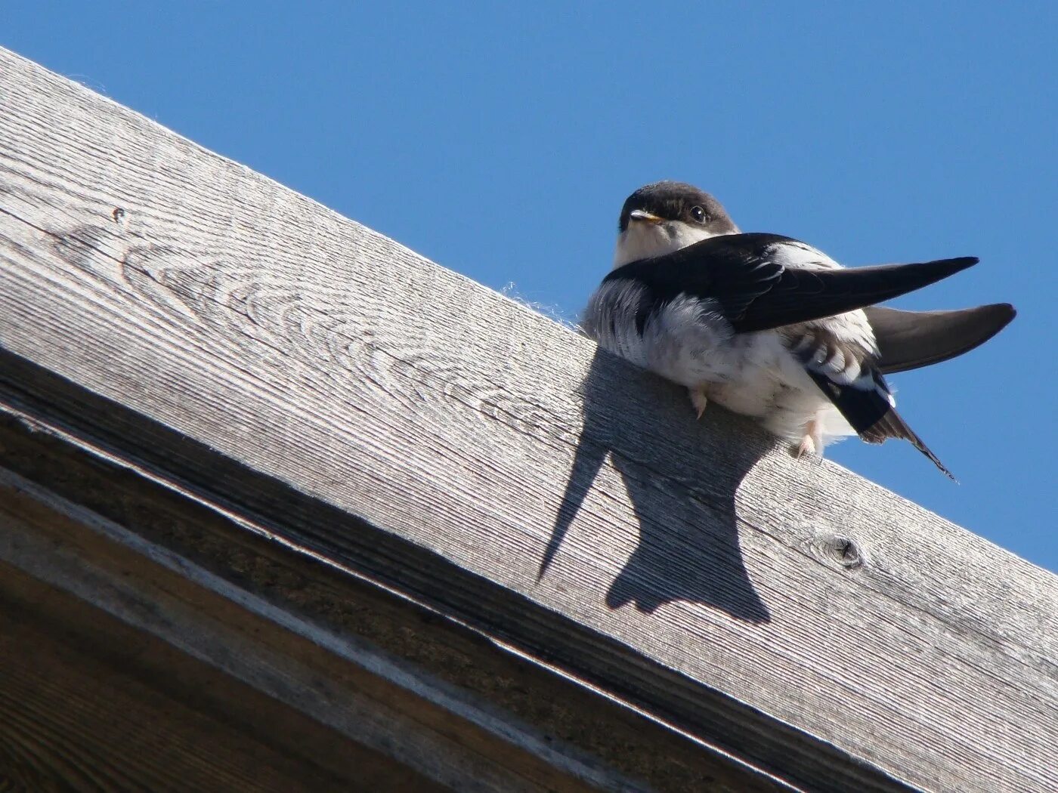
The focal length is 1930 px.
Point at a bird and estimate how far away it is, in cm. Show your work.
Position in the image: (771, 320)
Edge pixels: (610, 273), (987, 340)
Apparent size = √((987 − 610)² + (340 − 273)²) = 383 px
Real size ≈ 10.5 cm
Distance from the camera = focal length × real size / apparent size = 1930 × 10.5 / 383 = 52.9 cm
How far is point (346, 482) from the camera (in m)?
0.339
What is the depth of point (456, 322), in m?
0.394
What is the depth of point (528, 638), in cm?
33.5
